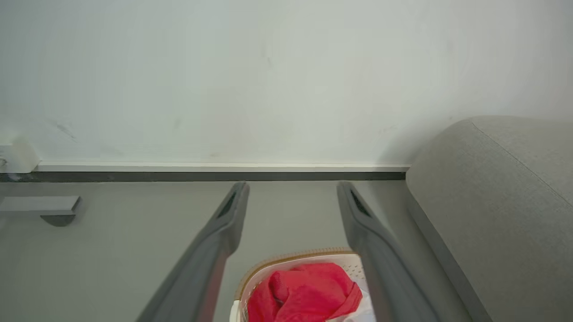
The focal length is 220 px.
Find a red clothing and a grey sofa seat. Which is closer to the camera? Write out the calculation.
Red clothing: at (309, 293), depth ≈ 31.3 cm
Grey sofa seat: at (490, 173), depth ≈ 40.8 cm
Depths: 31.3 < 40.8
Closer to the camera: red clothing
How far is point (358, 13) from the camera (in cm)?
42.8
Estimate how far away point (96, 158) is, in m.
0.57
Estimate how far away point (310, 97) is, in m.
0.54
